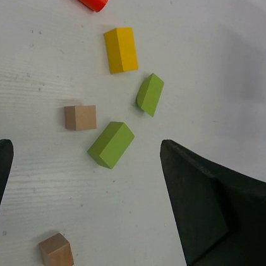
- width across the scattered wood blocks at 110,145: 33 millimeters
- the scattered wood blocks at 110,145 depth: 272 millimeters
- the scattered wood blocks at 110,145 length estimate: 55 millimeters
